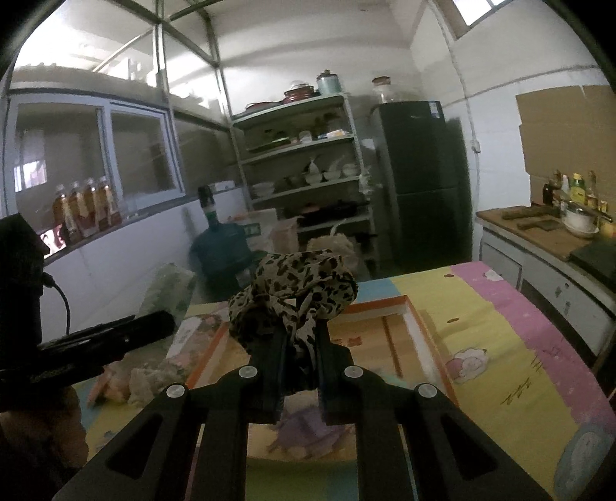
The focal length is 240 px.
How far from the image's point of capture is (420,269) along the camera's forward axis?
6.025ft

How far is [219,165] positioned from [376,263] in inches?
61.67

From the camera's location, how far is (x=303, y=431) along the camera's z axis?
0.558 ft

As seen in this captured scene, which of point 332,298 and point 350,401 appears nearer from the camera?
point 350,401

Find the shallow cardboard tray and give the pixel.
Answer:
(420, 328)

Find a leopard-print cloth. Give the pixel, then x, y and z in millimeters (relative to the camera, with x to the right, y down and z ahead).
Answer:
(293, 293), at (-5, 15, 120)

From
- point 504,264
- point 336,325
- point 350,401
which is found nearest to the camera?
point 350,401

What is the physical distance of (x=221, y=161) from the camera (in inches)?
69.61

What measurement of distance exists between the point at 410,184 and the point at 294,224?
0.929 metres

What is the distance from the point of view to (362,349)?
0.948 feet

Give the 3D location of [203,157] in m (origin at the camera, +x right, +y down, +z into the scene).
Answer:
(-0.711, -0.759, 1.483)

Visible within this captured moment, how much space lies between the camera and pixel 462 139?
4.650ft

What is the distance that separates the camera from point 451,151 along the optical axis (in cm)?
142.8

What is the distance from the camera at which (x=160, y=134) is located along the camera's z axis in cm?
99.3

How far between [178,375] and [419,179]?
1.853 metres

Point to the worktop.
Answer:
[501, 347]

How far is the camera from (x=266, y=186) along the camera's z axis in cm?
192.2

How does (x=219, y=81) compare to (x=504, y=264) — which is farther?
(x=219, y=81)

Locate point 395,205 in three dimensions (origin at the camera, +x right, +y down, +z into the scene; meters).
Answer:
(0.722, -0.451, 1.709)

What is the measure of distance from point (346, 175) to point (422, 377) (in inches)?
72.15
